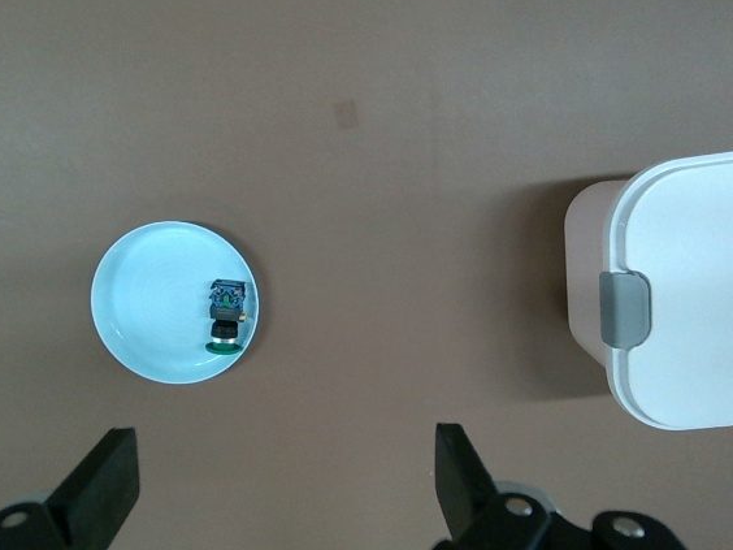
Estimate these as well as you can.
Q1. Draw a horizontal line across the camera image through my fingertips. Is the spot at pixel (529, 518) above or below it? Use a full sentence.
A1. The spot at pixel (529, 518) appears below the fingertips in the camera image.

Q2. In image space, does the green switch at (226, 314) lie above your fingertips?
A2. Yes.

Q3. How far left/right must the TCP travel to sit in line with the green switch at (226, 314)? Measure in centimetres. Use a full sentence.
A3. The lateral shift required before the jaws line up with the green switch at (226, 314) is 9.1 cm left.

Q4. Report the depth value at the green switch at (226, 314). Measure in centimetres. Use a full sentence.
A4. From the lens, the green switch at (226, 314) is about 53.9 cm away.

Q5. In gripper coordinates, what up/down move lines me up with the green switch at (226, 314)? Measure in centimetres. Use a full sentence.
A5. In gripper coordinates, the vertical correction needed to align with the green switch at (226, 314) is 4.6 cm down.

